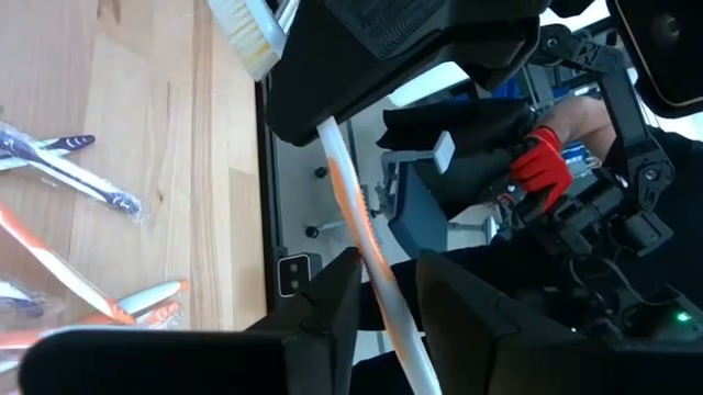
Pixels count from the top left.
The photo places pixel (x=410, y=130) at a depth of 1.661m.
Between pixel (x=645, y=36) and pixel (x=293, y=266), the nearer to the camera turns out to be pixel (x=645, y=36).
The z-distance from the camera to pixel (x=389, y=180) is 1.753m.
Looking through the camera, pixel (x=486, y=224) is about 1.972m away.
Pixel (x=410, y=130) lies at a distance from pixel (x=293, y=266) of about 1.369m.
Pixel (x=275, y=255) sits 0.414m from the camera.
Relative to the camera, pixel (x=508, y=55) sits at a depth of 0.115m.
